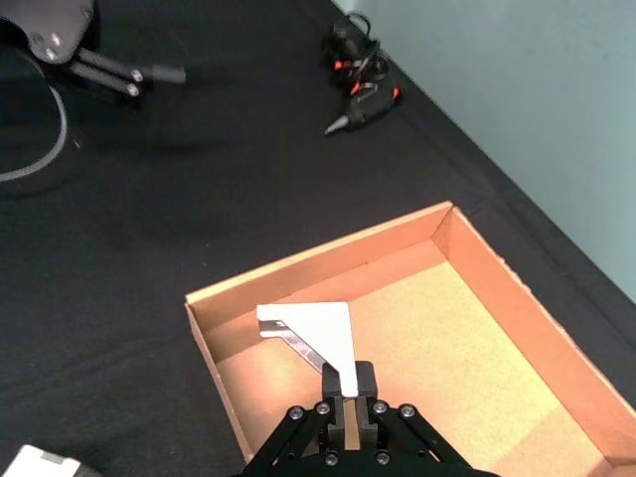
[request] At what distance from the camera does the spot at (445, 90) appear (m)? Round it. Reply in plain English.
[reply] The depth is 0.78 m.
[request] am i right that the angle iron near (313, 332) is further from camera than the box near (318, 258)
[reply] no
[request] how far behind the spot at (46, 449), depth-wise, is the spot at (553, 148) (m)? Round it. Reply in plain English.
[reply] 0.43 m behind.
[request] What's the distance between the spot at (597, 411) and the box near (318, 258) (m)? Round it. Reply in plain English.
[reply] Somewhere around 0.20 m.
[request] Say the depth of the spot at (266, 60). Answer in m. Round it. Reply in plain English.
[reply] Estimated at 0.43 m.
